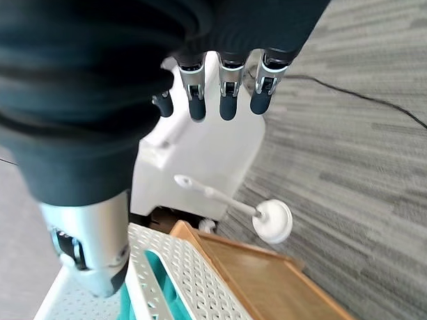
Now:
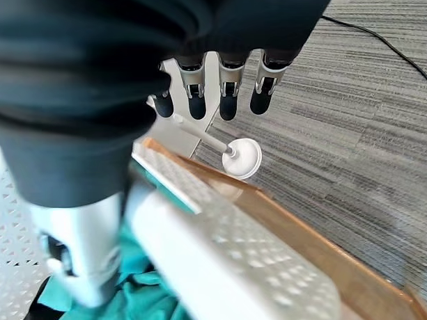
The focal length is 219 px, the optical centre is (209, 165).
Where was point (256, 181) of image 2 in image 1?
[287, 246]
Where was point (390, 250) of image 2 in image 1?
out of view
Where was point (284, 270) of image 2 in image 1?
out of view
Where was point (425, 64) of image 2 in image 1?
out of view
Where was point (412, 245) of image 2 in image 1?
out of view
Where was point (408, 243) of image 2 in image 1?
out of view
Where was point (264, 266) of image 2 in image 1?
out of view
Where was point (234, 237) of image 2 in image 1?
out of view
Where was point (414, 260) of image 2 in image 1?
out of view
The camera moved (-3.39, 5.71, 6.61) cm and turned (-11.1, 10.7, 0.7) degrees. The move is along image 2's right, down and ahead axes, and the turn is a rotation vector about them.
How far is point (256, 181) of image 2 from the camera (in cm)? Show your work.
Same point in image 1: (287, 246)
Lens distortion: small
Corrected for the turn = (287, 246) rotated by (11.1, -10.7, -0.7) degrees = (241, 197)
Shift in y = 197 - 181 = 16 px
Pixels from centre = 197 - 165 = 32 px
Depth = (focal length × move down - pixels from centre × move ahead) / shift = (219 × 5.71 - 32 × 6.61) / 16 = (1250.49 - 211.52) / 16 = 1038.97 / 16 = 64.9 cm
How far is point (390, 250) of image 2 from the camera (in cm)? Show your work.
Same point in image 1: out of view, so can't triangulate
Depth by eye ≈ 44.3 cm
